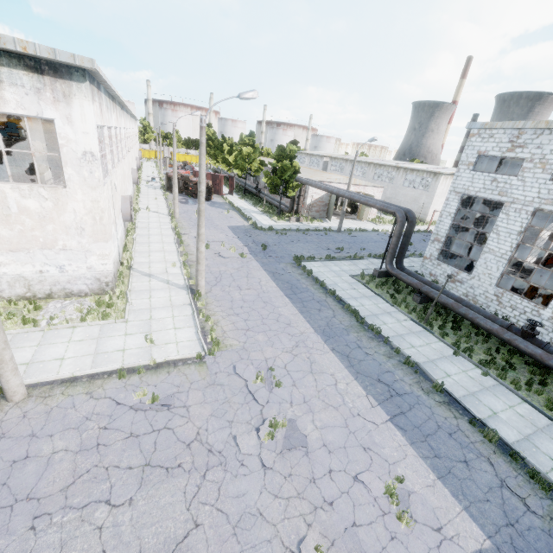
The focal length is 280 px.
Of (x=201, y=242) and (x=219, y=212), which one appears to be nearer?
(x=201, y=242)

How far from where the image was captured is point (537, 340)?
13.6 metres

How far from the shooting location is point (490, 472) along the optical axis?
849 centimetres

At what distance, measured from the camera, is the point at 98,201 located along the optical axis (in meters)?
12.6

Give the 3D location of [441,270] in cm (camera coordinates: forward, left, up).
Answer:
(2147, -1278, 44)

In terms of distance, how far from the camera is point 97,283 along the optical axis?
1413 cm

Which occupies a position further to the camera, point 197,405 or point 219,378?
point 219,378

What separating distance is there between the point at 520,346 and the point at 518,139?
1231cm

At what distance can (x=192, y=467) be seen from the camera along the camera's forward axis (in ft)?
24.6

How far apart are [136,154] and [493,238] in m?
60.0

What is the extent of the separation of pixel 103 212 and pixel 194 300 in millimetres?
6037

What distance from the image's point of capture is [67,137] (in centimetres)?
1126

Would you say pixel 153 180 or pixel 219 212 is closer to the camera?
pixel 219 212

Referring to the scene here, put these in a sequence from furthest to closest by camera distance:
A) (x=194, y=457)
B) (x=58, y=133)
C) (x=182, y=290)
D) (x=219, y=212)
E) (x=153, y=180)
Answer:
(x=153, y=180) > (x=219, y=212) > (x=182, y=290) > (x=58, y=133) > (x=194, y=457)

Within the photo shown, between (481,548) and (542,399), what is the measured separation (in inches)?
318

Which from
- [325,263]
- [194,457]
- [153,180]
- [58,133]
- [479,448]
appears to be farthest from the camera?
[153,180]

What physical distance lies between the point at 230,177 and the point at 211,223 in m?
18.9

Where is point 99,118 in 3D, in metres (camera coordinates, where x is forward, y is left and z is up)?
(13.20, 8.44, 7.53)

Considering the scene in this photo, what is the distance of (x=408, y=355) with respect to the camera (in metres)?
12.5

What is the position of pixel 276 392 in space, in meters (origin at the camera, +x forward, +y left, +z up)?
(10.20, -0.02, -4.29)

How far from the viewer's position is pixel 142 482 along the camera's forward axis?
23.1ft

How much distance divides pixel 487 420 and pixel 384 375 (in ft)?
12.2

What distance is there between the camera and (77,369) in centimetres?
998
